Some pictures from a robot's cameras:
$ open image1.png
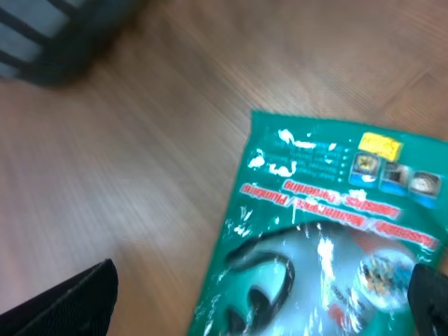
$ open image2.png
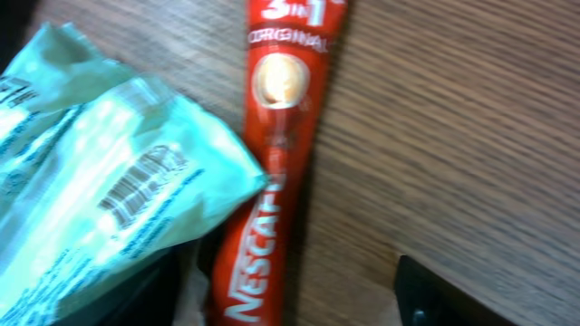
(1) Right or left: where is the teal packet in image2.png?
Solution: left
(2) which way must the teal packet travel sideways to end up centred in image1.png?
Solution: left
